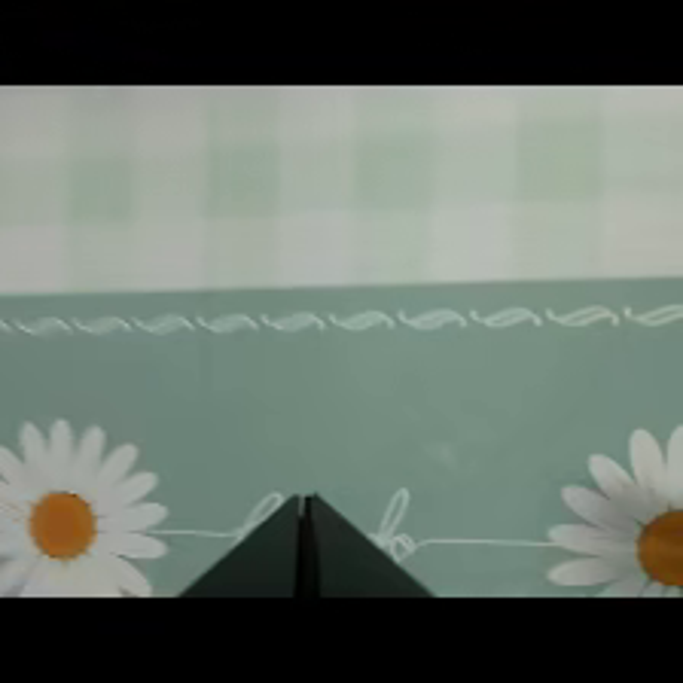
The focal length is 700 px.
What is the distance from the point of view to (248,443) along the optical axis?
39.4 cm

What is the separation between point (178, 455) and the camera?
0.403 m

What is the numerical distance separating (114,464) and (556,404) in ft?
0.816

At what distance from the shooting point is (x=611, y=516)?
1.162 ft

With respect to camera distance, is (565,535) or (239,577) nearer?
(239,577)

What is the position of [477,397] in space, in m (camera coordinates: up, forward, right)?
(-0.010, 0.368, 0.095)

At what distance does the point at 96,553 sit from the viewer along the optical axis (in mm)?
413

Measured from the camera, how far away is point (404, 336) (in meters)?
0.376

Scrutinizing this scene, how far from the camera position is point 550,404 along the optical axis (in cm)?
35.9

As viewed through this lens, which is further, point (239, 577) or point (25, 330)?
point (25, 330)

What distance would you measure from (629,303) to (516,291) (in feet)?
0.179

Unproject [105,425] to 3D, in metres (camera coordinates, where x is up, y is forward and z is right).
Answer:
(-0.027, 0.412, -0.113)

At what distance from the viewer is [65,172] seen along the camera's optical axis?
1.365ft

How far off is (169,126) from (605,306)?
10.32 inches

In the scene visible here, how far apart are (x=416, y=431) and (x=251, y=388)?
0.310ft

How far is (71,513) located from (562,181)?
13.03 inches

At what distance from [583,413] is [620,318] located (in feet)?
0.167

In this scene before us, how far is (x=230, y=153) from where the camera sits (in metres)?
0.402

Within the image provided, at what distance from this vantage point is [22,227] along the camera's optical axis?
42.1 centimetres

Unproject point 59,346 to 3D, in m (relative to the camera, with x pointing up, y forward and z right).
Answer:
(0.020, 0.418, -0.142)
